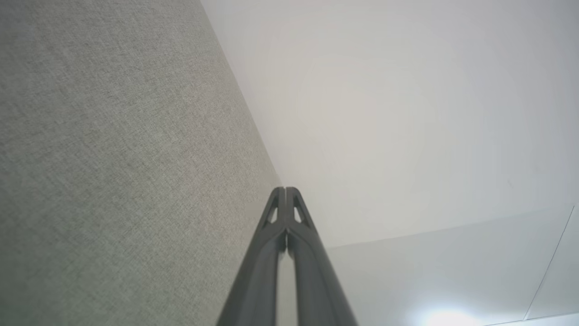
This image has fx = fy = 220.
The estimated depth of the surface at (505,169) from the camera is 21.2 inches.
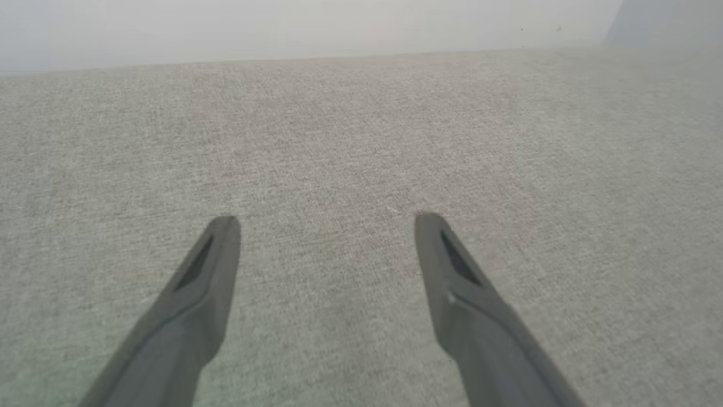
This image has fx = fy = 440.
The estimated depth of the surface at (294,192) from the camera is 7.2 inches.
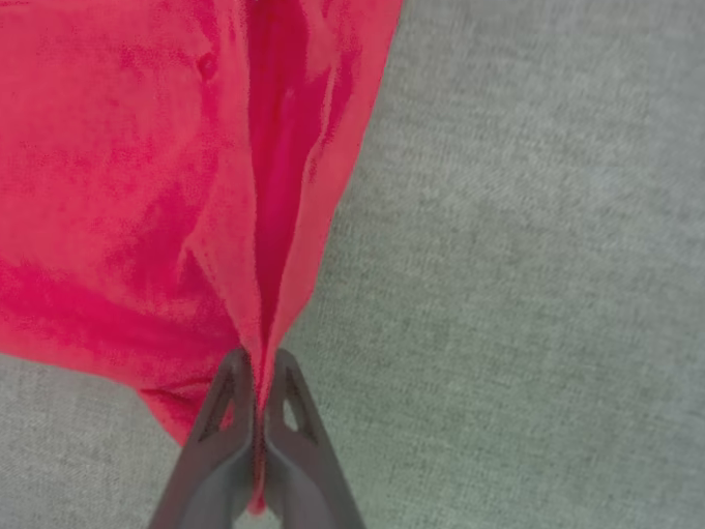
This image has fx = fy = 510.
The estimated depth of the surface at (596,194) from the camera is 5.1 inches.
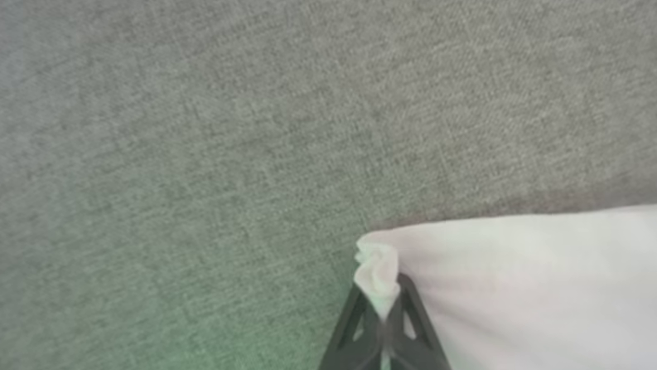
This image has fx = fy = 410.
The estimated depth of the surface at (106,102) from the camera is 4.5 inches.
